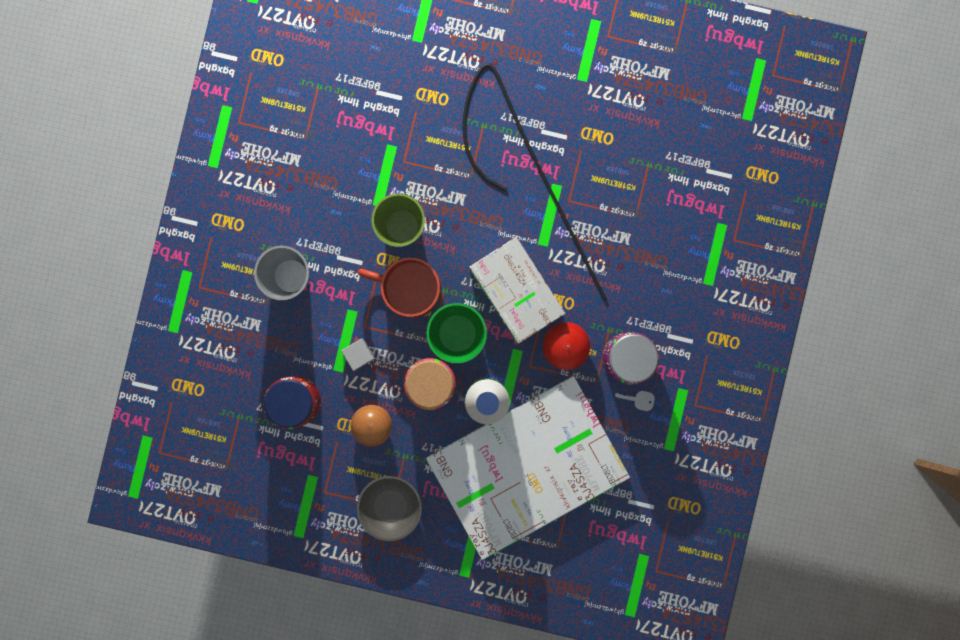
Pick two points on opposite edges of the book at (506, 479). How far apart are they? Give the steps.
Physical span: about 23.1 cm
Edges: (454, 509), (601, 426)
Span in pixels = sqrt((601 - 454)^2 + (509 - 426)^2) = 169 px
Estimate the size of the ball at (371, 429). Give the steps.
Physical span: about 5.4 cm
Edges: (371, 405), (371, 445)
Span in pixels = 445 - 405 = 40 px
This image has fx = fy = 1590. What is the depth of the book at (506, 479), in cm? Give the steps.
Depth = focal length * physical span / span in pixels = 1590 * 23.1 / 169 = 217.3 cm
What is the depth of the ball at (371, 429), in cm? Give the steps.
Depth = focal length * physical span / span in pixels = 1590 * 5.4 / 40 = 214.7 cm
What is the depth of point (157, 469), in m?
2.199
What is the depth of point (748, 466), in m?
2.199
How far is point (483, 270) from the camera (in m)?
2.133
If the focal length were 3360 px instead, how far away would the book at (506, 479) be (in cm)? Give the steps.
Depth = focal length * physical span / span in pixels = 3360 * 23.1 / 169 = 459.3 cm
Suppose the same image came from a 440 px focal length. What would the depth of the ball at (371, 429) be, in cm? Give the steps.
Depth = focal length * physical span / span in pixels = 440 * 5.4 / 40 = 59.4 cm
